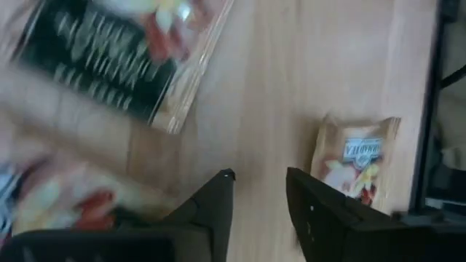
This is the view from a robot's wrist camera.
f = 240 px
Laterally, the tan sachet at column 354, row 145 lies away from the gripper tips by 53 mm to the right.
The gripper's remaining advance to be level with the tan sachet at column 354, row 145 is 18 mm.
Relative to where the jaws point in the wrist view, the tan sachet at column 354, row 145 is 7 mm up.
